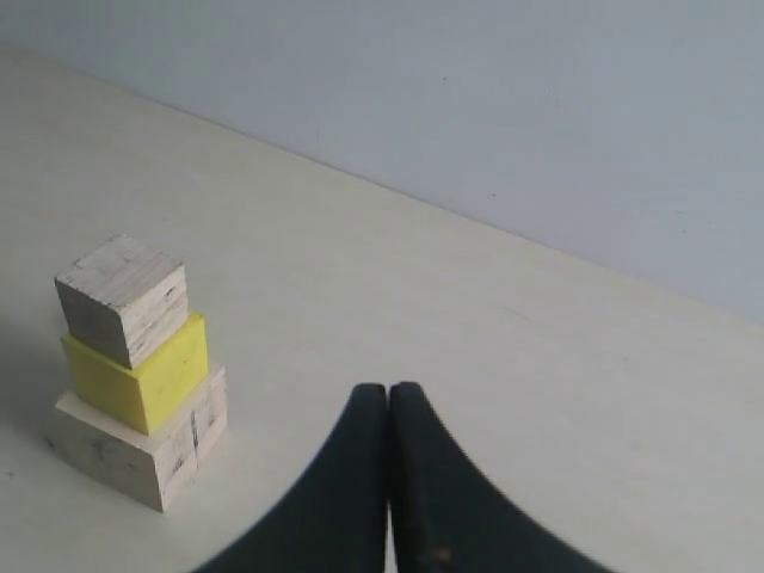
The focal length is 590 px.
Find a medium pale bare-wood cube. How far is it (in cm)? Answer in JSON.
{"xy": [123, 295], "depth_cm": 32.6}
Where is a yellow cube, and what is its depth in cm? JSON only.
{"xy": [139, 396], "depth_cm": 36.0}
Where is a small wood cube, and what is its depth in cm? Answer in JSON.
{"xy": [149, 468], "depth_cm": 39.0}
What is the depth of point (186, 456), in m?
0.429
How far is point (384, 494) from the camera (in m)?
0.097
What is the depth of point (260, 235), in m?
0.669
